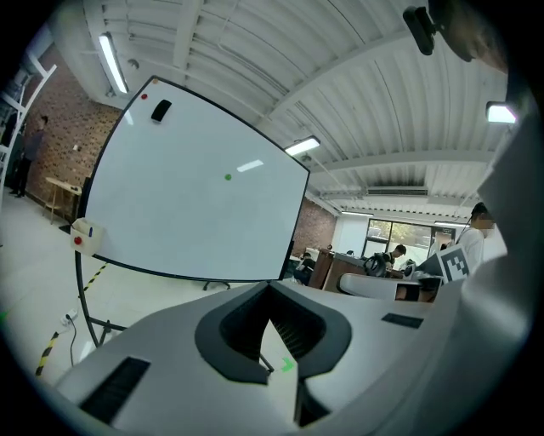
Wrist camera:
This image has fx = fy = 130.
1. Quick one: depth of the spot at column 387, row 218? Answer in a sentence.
Along the camera's viewing axis, the spot at column 387, row 218 is 14.1 feet out.
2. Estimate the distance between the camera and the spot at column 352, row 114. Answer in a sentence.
The image puts the spot at column 352, row 114 at a depth of 4.4 feet.
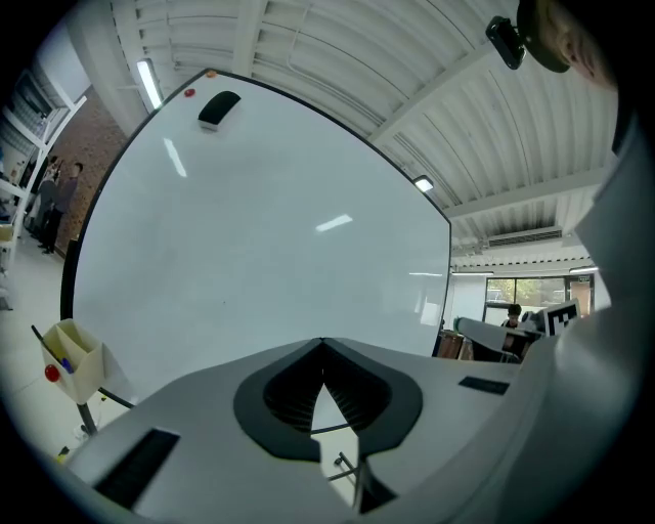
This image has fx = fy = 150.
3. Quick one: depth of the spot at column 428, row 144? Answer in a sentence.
Along the camera's viewing axis, the spot at column 428, row 144 is 4.2 feet out.
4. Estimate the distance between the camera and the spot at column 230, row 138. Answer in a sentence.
The image puts the spot at column 230, row 138 at a depth of 0.8 feet.
